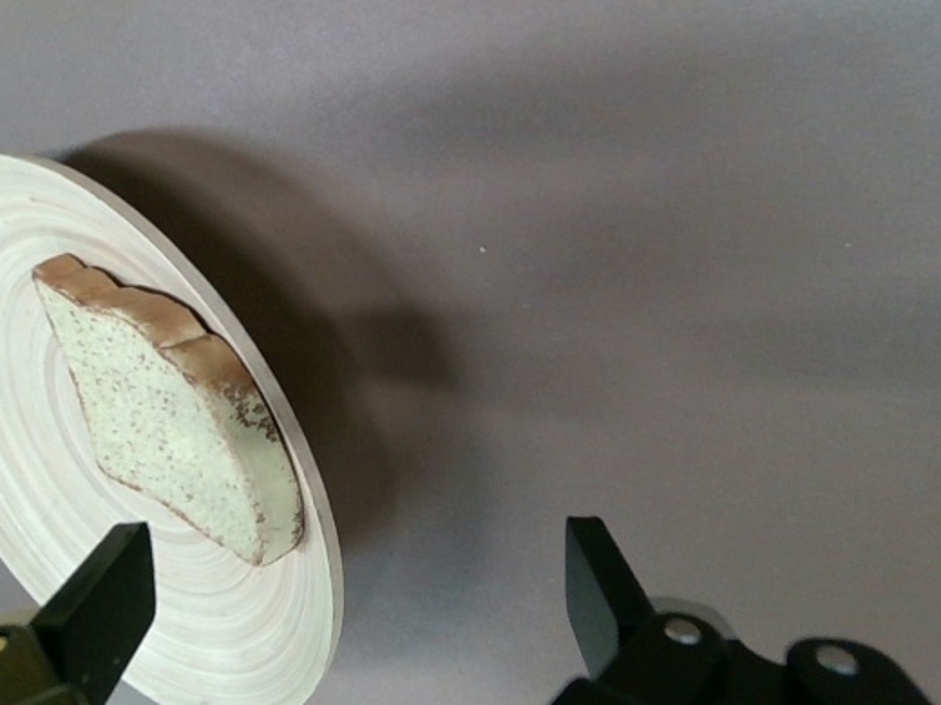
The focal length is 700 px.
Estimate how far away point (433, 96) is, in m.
0.24
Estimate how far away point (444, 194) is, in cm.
25.1
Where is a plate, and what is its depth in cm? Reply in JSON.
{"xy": [2, 438], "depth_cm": 39.4}
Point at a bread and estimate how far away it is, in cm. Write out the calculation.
Location: (165, 411)
Edges: (117, 282), (234, 554)
Size in pixels = sqrt((234 - 117)^2 + (554 - 282)^2) = 296 px
Actual size: about 11.4 cm
Distance from the camera = focal length * actual size / size in pixels = 700 * 11.4 / 296 = 27.0 cm
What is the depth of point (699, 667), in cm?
9.6
